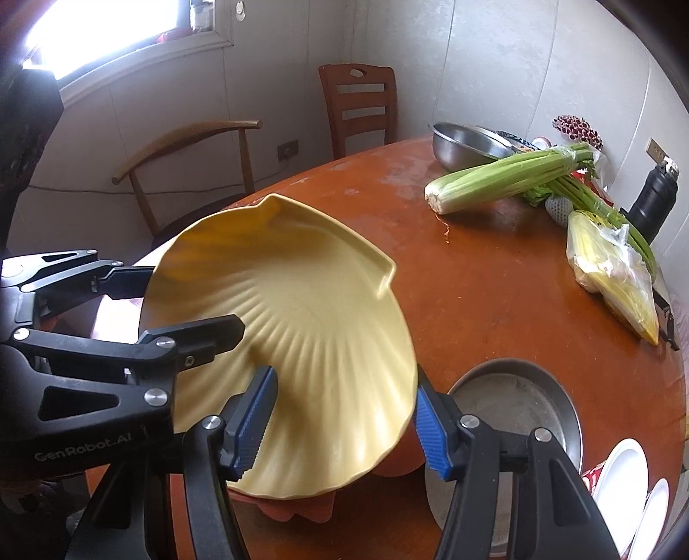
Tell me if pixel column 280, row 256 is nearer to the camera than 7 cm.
No
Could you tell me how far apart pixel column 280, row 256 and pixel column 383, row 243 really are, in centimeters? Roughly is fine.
14 cm
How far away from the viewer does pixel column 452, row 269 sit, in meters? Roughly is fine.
0.24 m
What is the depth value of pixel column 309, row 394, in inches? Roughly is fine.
5 in
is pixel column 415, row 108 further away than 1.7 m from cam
No
